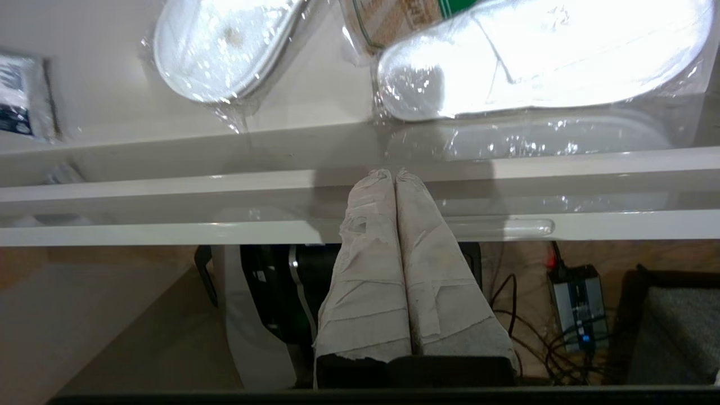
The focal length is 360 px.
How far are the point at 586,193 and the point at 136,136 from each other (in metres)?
0.52

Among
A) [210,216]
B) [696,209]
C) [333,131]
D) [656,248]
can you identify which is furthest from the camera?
[656,248]

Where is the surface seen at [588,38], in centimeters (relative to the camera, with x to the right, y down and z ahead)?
(19.3, -14.1, 30.8)

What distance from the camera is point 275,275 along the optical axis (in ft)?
2.44

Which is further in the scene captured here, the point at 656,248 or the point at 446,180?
the point at 656,248

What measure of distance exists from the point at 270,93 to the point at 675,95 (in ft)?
1.36

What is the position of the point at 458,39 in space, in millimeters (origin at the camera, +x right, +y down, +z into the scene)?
(90, -154, 341)

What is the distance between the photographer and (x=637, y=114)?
330mm

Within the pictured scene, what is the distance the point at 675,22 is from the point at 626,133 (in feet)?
0.29

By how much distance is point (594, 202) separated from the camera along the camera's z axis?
224 mm

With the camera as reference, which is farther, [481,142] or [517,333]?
[517,333]

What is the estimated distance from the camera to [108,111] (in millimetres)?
480

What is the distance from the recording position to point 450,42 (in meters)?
0.34

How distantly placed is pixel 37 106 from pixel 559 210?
0.62m

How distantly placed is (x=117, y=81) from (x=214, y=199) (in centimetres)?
28.8

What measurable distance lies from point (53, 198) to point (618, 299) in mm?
1092

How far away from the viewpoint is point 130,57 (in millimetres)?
442

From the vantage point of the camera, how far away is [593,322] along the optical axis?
887mm

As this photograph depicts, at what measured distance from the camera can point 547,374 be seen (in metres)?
0.97

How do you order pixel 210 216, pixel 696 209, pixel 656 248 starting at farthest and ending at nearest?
pixel 656 248 > pixel 210 216 > pixel 696 209

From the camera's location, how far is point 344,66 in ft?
1.31

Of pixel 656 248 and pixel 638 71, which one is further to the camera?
pixel 656 248

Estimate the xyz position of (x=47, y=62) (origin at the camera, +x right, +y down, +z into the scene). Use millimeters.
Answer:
(-405, -183, 467)
